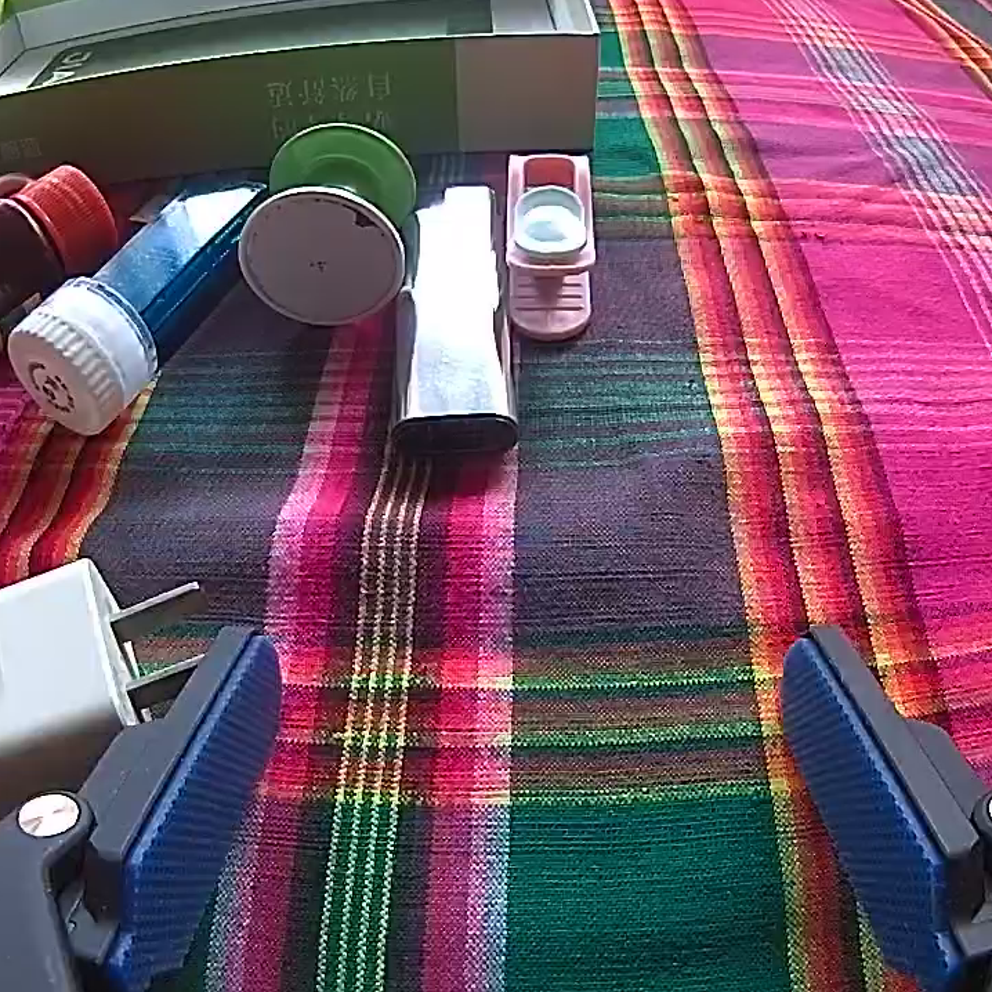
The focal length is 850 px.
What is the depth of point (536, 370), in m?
0.168
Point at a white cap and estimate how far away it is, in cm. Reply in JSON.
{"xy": [80, 354], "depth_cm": 14.0}
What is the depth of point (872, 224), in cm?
20.4
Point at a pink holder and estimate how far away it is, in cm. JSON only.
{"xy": [547, 185], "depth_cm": 17.9}
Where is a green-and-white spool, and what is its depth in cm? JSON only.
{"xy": [325, 242], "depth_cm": 16.2}
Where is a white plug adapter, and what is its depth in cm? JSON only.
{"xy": [3, 697], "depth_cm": 9.6}
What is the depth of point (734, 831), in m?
0.105
